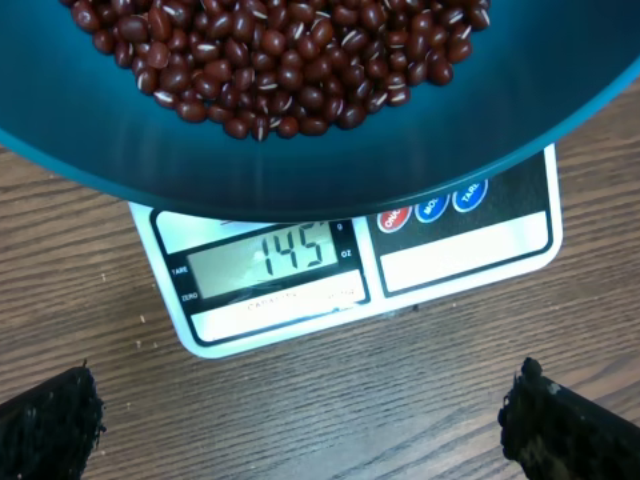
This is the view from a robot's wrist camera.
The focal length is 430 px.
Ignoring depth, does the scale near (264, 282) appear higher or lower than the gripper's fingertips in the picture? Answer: higher
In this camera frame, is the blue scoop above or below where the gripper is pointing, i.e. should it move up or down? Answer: up
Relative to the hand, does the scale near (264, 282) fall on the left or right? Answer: left
